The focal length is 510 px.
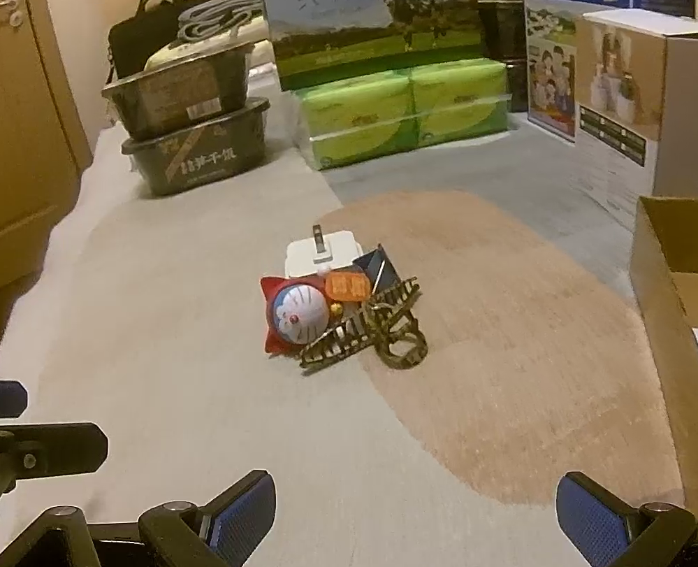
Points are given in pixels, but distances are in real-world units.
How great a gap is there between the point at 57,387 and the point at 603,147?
513 mm

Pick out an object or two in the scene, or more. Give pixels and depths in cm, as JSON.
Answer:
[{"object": "cardboard tray", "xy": [662, 261], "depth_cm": 26.2}]

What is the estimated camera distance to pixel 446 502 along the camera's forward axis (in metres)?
0.236

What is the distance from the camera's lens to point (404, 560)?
8.43 inches

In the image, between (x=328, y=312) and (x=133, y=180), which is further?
(x=133, y=180)

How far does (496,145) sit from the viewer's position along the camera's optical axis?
61.4cm

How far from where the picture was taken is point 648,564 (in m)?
0.060

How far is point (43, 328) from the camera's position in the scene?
0.460 meters

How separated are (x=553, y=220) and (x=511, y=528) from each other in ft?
1.000

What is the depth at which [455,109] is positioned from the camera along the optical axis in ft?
2.039

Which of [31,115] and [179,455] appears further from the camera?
[31,115]

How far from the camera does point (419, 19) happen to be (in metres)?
0.609

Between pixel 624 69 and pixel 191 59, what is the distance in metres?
0.491

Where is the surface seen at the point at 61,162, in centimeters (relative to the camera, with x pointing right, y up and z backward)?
(-102.8, 45.5, -163.4)

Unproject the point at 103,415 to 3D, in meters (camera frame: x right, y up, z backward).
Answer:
(-0.178, -0.088, -0.336)

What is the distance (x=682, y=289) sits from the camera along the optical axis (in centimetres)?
32.9

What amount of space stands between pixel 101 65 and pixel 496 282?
5.428 feet

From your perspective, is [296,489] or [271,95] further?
[271,95]
